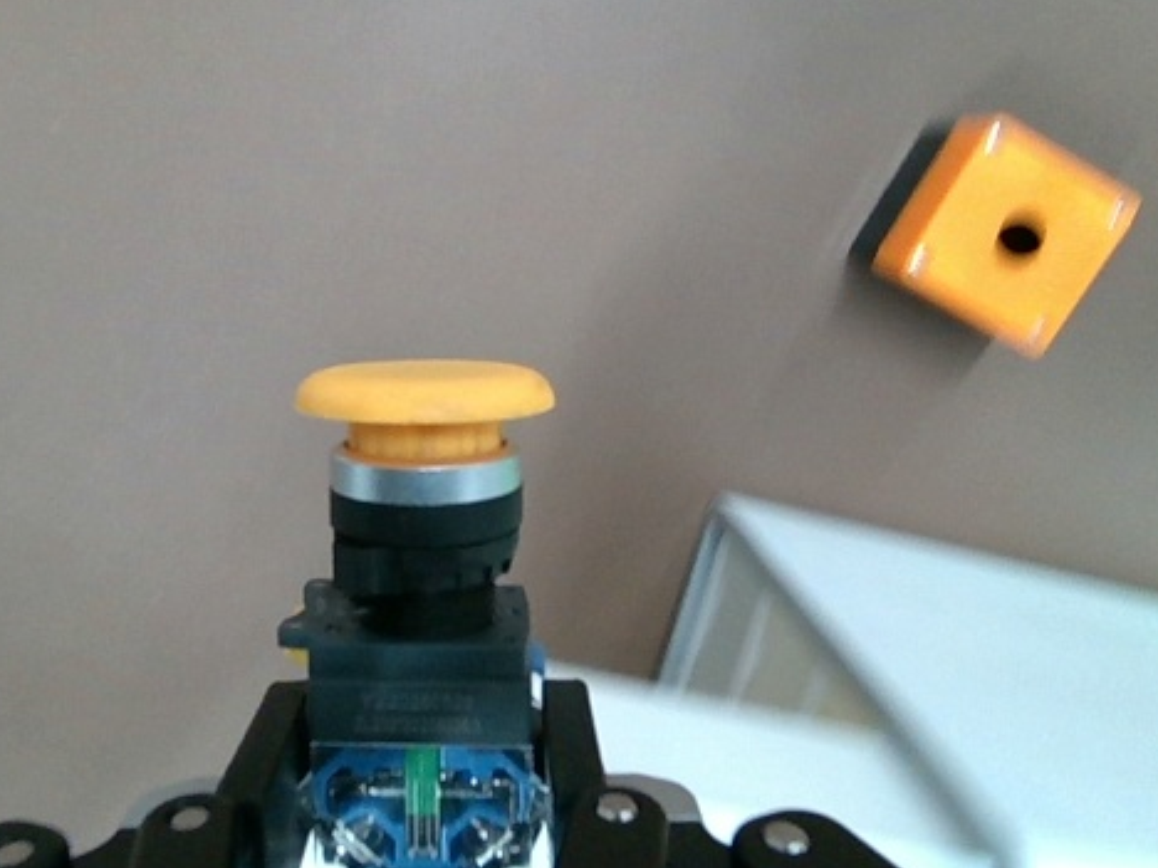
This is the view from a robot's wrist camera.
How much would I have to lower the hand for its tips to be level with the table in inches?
To bring its tips level with the table, the hand must descend 12.9 in.
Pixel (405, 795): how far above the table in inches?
Measured up from the table, pixel (405, 795) is at 13.8 in.
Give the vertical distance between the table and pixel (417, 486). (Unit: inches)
Relative to the table, the height of pixel (417, 486) is 13.5 in.
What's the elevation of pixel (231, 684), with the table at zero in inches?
Relative to the table, the height of pixel (231, 684) is 0.0 in.
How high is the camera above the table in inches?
The camera is 18.6 in above the table.
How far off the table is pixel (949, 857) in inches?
Pixel (949, 857) is 10.7 in above the table.
